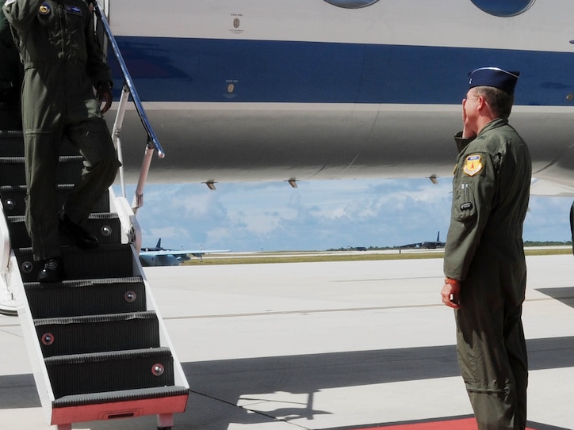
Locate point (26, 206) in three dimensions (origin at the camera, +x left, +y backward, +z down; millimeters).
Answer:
(1505, -6752, -55)

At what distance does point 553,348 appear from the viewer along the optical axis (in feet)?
32.2

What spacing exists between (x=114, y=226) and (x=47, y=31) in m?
1.34

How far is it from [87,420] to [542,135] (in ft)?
16.4

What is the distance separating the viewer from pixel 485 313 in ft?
16.8

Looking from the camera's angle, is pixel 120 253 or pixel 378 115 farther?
pixel 378 115

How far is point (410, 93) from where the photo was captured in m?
8.77

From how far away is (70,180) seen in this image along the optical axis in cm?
773

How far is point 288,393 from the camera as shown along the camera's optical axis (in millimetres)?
7594

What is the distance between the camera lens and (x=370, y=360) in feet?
30.4

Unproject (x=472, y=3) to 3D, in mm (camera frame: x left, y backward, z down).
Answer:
(-1480, -8886, -1692)

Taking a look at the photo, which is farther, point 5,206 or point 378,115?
point 378,115

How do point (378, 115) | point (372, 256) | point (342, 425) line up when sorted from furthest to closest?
point (372, 256) > point (378, 115) > point (342, 425)

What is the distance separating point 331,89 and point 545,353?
299 centimetres

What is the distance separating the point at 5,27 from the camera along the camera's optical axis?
7403mm

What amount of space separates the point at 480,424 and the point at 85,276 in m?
2.72

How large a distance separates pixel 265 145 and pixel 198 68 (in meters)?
0.88

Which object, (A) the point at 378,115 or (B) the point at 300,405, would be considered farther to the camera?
(A) the point at 378,115

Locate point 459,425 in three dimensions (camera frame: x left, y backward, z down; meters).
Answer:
(-0.97, -6.29, 1.18)

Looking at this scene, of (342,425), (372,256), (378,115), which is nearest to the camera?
(342,425)

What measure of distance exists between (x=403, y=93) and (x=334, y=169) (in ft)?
2.95

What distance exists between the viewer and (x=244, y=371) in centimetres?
881

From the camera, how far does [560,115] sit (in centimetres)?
934
